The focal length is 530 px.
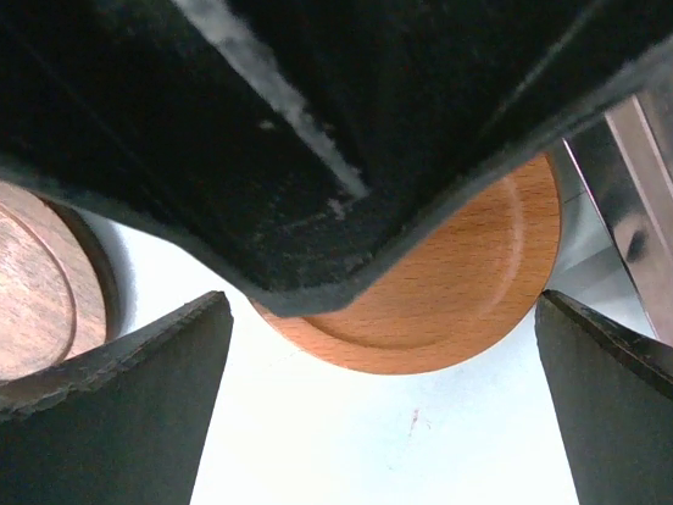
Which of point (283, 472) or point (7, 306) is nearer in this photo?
point (7, 306)

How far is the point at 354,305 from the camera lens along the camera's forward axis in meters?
0.147

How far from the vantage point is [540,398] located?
15.9cm

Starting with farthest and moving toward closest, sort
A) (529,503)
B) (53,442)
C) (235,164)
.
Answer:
(529,503)
(53,442)
(235,164)

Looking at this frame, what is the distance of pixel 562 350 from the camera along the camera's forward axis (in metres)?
0.124

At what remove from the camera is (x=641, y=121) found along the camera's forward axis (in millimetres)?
118

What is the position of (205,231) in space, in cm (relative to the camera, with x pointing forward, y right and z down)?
(6.3, -1.5, -0.3)

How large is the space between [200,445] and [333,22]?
0.115 meters

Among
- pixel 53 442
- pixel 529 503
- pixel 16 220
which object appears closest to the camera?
pixel 53 442

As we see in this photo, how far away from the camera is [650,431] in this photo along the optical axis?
82mm

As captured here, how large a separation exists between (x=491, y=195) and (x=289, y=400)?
9.4cm

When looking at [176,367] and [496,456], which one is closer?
[176,367]

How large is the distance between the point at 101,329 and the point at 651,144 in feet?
0.526

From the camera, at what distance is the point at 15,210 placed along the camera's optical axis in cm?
15.1

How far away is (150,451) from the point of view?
103 mm

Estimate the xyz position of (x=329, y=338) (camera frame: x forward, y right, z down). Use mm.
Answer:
(153, -2, 25)

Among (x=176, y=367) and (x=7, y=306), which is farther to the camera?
(x=7, y=306)

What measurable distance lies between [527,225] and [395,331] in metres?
0.047

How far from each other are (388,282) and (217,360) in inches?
1.96

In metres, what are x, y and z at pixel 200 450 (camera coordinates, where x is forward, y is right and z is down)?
(0.131, -0.033, 0.048)

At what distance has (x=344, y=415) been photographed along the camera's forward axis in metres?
0.173

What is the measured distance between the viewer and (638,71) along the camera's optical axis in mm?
35
